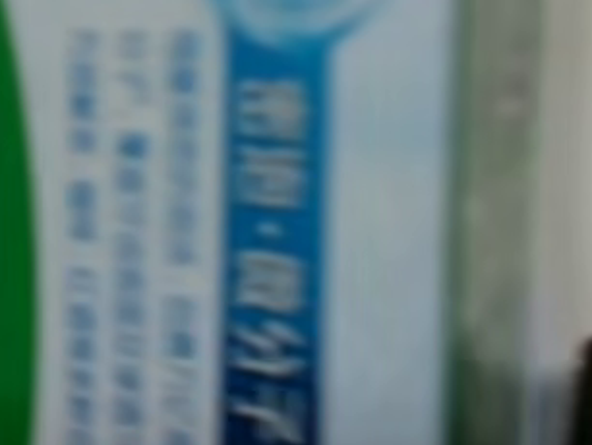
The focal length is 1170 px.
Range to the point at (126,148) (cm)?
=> Roughly 8.0 cm
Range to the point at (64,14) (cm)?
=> Roughly 8.0 cm
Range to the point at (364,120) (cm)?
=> Roughly 7.7 cm
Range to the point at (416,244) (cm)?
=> Roughly 7.8 cm
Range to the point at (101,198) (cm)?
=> Roughly 8.1 cm
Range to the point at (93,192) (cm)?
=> Roughly 8.1 cm
